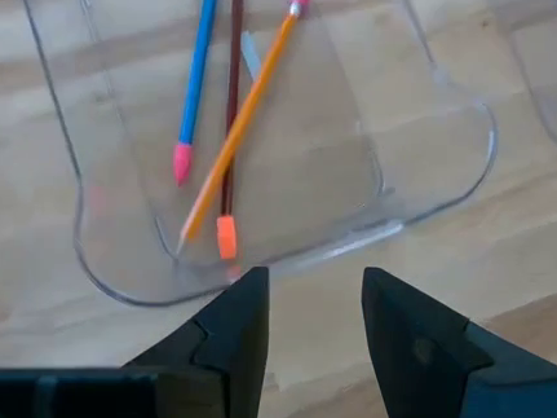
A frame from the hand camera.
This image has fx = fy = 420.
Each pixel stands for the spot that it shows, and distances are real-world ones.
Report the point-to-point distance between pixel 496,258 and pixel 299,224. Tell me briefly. That's roughly 131 mm.
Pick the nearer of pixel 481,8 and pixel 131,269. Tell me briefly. Pixel 131,269 is nearer.
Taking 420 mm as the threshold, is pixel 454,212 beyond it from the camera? No
